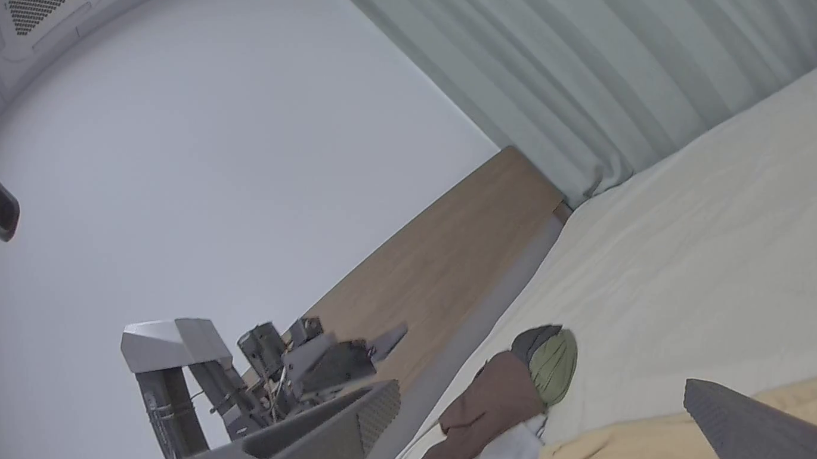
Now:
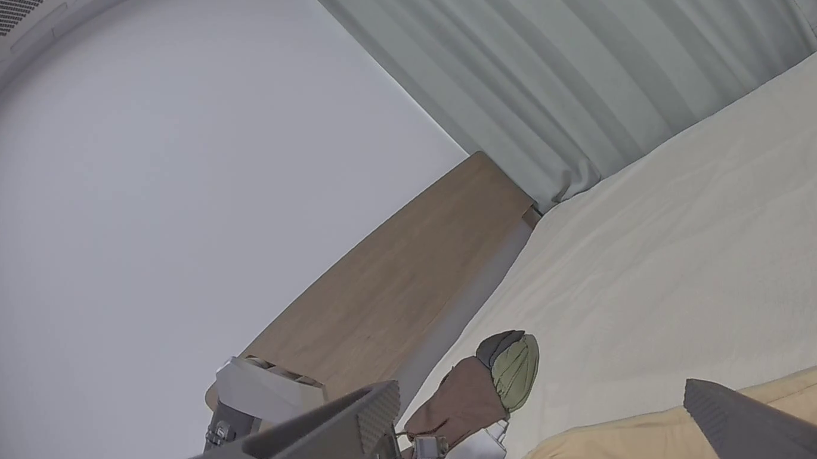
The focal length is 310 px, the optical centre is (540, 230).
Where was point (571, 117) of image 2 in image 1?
[604, 111]
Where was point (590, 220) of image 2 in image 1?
[625, 215]
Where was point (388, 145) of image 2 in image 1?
[420, 139]
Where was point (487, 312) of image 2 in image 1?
[521, 305]
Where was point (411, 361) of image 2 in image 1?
[443, 354]
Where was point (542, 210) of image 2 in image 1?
[573, 205]
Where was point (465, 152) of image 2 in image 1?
[496, 147]
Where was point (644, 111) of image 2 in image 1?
[678, 105]
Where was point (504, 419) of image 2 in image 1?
[543, 413]
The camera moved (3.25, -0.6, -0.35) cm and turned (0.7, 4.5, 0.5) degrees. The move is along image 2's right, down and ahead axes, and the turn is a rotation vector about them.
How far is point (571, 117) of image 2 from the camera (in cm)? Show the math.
In image 1: (604, 111)
Lens distortion: small
Without the rotation = (604, 111) rotated by (-0.7, -4.5, -0.5) degrees = (578, 116)
Disparity in x = 578 - 571 = 7 px, too small to triangulate
Estimated depth ~ 124.9 cm
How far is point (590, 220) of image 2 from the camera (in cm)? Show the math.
In image 1: (625, 215)
Lens distortion: small
Without the rotation = (625, 215) rotated by (-0.7, -4.5, -0.5) degrees = (599, 218)
Disparity in x = 599 - 590 = 9 px, too small to triangulate
Estimated depth ~ 101.9 cm
